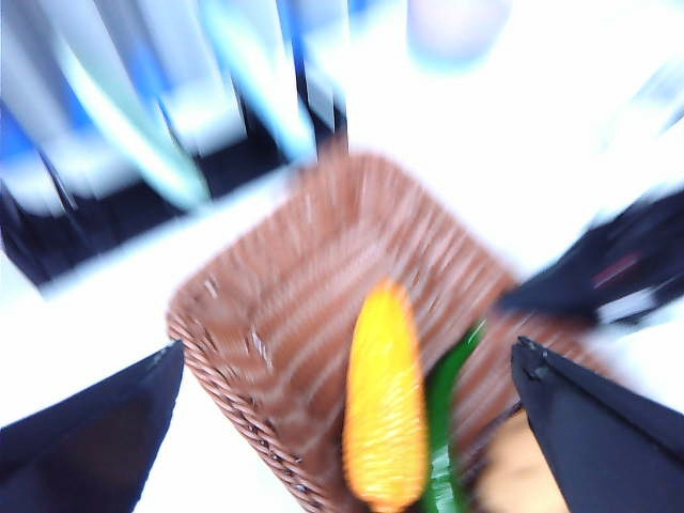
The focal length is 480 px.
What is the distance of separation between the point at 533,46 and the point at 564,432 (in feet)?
2.86

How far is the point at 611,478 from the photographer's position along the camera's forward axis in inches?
3.18

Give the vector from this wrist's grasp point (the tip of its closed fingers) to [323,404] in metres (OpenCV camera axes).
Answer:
(-0.020, 0.085, 0.235)

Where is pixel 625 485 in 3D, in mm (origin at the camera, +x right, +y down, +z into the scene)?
(44, 36, 77)

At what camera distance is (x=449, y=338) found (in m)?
0.40

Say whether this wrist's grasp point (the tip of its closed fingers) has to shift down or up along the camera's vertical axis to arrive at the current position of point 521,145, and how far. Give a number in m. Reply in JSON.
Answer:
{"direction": "up", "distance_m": 0.184}

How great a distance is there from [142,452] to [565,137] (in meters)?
0.73

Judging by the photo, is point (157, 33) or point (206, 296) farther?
point (157, 33)

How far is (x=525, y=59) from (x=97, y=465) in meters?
0.88

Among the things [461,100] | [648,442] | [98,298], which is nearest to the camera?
[648,442]

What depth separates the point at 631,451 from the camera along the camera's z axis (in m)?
0.08

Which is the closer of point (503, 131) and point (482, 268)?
point (482, 268)

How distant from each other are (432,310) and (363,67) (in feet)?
1.77

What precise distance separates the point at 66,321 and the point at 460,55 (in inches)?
23.92

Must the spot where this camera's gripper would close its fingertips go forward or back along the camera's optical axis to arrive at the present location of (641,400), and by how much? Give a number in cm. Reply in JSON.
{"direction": "back", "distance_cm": 4.2}

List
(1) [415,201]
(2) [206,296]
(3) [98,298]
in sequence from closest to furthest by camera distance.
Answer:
(2) [206,296] < (1) [415,201] < (3) [98,298]

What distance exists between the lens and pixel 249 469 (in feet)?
1.34

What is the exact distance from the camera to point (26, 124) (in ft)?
2.06

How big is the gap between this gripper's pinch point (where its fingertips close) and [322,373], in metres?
0.26

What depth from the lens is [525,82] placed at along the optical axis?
76.9 cm

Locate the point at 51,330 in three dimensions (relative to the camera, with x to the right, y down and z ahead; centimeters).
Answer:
(-32.3, 8.0, 52.9)

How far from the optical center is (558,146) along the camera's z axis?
0.69 m

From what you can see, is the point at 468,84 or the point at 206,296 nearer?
the point at 206,296

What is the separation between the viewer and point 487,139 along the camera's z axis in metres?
0.69

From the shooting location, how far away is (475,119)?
0.72 metres

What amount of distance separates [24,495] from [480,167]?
65.3 cm

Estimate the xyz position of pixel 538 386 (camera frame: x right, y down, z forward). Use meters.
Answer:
(0.041, 0.028, 0.107)
